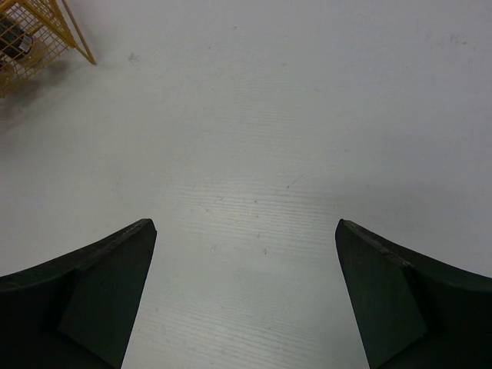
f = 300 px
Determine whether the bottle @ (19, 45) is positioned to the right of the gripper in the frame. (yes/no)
no
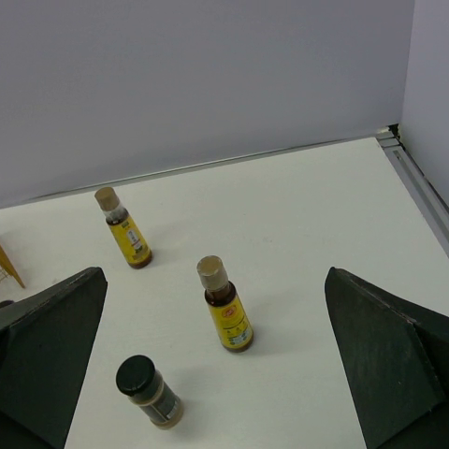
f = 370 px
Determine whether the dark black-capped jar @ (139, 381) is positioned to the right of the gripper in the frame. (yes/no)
no
